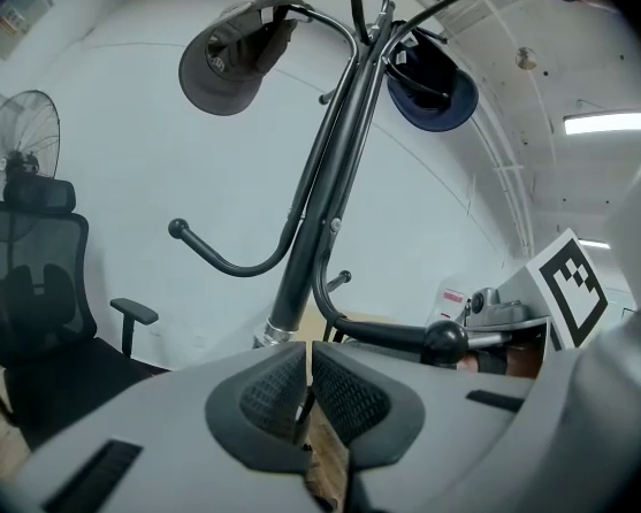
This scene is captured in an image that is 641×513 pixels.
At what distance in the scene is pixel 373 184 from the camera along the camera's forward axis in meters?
1.216

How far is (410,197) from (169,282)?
1.846 m

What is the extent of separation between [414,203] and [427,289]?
0.889m

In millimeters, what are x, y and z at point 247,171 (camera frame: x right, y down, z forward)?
(-399, -476, 870)

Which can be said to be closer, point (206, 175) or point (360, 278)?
point (206, 175)

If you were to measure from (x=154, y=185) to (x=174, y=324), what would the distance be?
0.809 meters

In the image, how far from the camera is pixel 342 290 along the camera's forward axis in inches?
48.15

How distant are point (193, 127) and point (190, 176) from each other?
30.3 centimetres

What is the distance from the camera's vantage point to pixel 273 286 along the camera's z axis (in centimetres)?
100.7

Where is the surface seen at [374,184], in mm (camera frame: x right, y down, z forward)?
(404, -533, 1219)

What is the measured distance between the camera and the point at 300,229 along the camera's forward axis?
0.159 meters

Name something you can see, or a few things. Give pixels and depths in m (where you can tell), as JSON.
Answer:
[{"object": "coat rack", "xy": [328, 194], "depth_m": 0.156}, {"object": "ball-tipped hook", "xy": [444, 339]}, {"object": "grey cap", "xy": [226, 64]}, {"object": "navy cap", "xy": [430, 102]}]

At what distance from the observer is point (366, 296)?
4.332 feet

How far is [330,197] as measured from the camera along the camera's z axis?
15.6cm

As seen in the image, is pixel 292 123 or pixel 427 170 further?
pixel 427 170

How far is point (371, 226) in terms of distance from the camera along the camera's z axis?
1.248m

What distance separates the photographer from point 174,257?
0.767 meters

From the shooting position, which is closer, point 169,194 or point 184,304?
point 169,194
